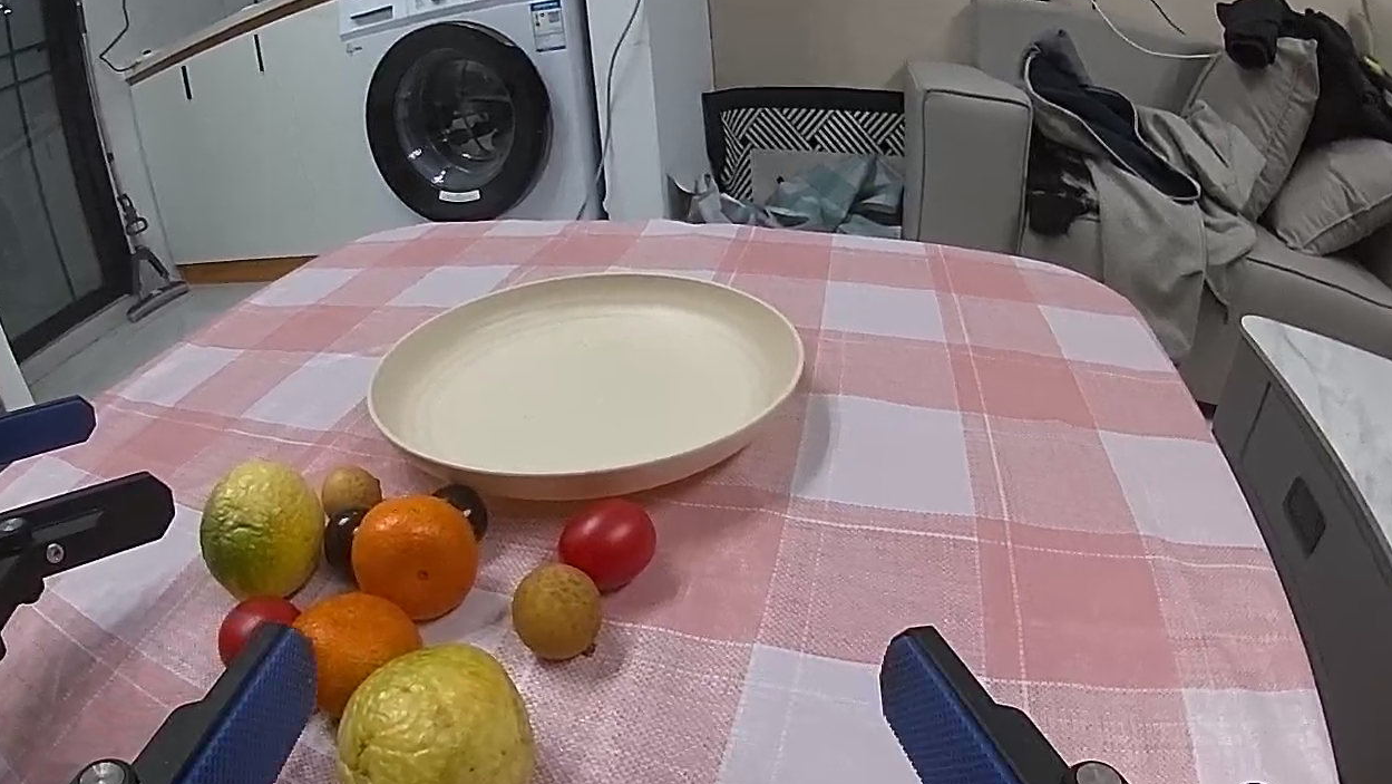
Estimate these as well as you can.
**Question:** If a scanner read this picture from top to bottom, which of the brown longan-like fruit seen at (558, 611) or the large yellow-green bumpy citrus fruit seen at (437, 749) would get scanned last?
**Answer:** the large yellow-green bumpy citrus fruit

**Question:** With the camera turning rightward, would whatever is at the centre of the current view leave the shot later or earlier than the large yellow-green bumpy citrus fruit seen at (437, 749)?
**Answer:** later

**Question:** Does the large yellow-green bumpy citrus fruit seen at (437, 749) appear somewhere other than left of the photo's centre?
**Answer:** no

